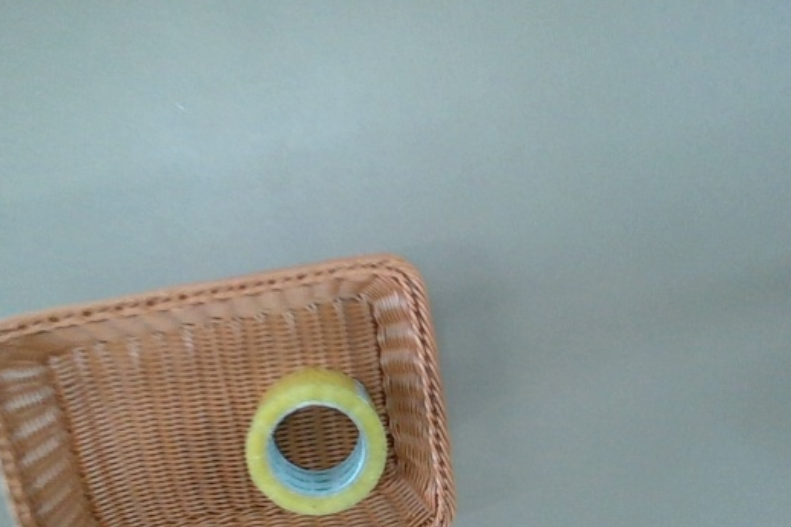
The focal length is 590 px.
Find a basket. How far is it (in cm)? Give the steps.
Pixel: (191, 294)
Endpoints: (1, 472), (441, 393)
Size in the image = √((441 − 1)² + (472 − 393)²) = 447 px
Physical size ≈ 33.8 cm
Distance from the camera = focal length × physical size ÷ size in the image = 590 × 33.8 ÷ 447 = 44.6 cm
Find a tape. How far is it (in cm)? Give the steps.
Pixel: (264, 454)
Endpoints: (316, 368), (316, 515)
Size in the image = 515 − 368 = 147 px
Physical size ≈ 11.9 cm
Distance from the camera = focal length × physical size ÷ size in the image = 590 × 11.9 ÷ 147 = 47.8 cm
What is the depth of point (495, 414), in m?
0.527
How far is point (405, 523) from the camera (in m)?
0.493
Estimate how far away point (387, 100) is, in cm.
46.8
